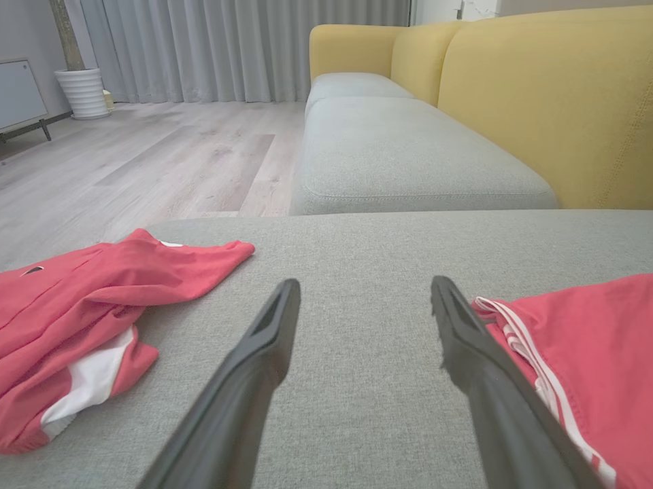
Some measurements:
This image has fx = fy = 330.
Operator: Find the depth of the folded garment at x=636, y=366. Give it in feet. Leave out the unit.
Robot: 0.6
Operator: Hey, which is nearer the camera, the spot at pixel x=390, y=275 or the spot at pixel x=66, y=25?
Robot: spot at pixel x=390, y=275
Operator: What's the range from the camera to the spot at pixel x=313, y=361 (feet)? Leave out the unit.
Robot: 0.8
Operator: Along the viewing direction, how far away is the spot at pixel x=126, y=57 (feet)? Leave out the unit.
Robot: 11.3
Operator: Straight-line distance, the folded garment at x=636, y=366 to the spot at pixel x=390, y=275 (feet)? Leave out the unit.
Robot: 0.7
Operator: How much distance lies between the spot at pixel x=277, y=123 and the spot at pixel x=31, y=140, point to point (feet)? Leave out the unit.
Robot: 5.5
